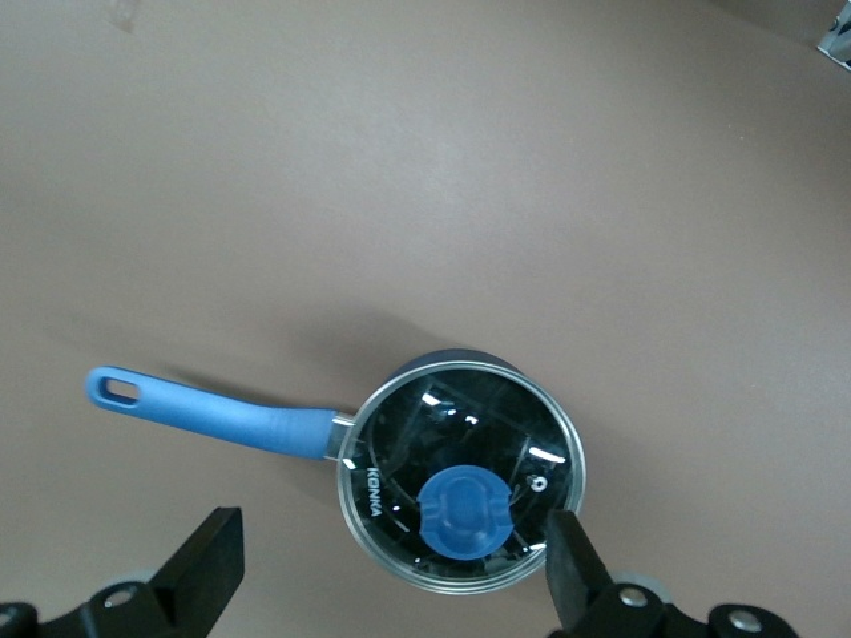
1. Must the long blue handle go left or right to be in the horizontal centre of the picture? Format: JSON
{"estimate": "right"}
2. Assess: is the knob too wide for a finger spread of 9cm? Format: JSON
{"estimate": false}
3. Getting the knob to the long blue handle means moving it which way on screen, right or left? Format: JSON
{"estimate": "left"}
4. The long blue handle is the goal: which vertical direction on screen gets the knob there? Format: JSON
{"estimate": "up"}
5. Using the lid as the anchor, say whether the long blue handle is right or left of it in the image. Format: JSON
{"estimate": "left"}
